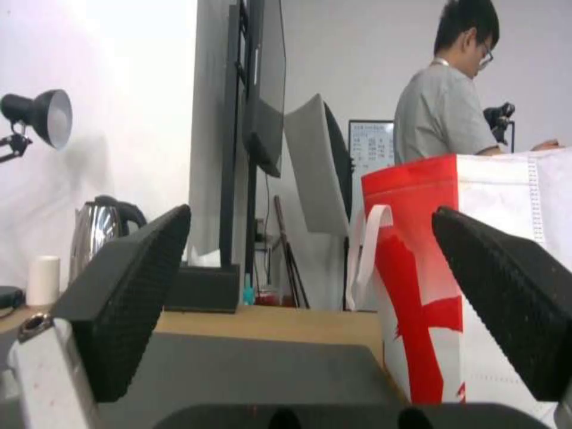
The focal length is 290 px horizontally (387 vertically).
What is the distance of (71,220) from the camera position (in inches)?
37.31

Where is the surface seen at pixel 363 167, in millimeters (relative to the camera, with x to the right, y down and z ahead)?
(663, -324, 2654)

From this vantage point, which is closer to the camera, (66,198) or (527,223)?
(527,223)

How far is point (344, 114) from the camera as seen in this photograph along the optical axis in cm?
298.7

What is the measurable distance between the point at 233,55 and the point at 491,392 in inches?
40.63

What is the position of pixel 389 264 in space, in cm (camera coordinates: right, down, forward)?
(13.9, 5.3, 41.1)

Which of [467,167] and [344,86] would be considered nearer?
[467,167]

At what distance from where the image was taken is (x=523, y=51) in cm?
279.5

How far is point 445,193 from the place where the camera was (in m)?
0.356

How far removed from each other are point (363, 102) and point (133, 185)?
251.1cm

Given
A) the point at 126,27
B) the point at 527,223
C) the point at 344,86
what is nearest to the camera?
the point at 527,223

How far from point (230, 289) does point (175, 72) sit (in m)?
0.552

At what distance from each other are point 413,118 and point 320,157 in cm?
73.4

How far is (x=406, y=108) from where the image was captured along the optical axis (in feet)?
3.915

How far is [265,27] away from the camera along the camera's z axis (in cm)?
92.7

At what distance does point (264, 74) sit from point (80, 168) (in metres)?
0.646

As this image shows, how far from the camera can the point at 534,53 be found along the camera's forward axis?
109.59 inches

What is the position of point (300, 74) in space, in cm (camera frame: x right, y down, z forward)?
(11.0, -110.3, 305.2)

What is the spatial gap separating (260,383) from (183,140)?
0.660 metres

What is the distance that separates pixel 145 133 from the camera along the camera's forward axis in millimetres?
939

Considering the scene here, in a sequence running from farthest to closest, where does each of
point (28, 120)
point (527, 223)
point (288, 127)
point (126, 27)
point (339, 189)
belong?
1. point (288, 127)
2. point (339, 189)
3. point (126, 27)
4. point (28, 120)
5. point (527, 223)

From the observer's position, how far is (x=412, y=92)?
1170mm

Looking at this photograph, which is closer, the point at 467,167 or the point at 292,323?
the point at 467,167
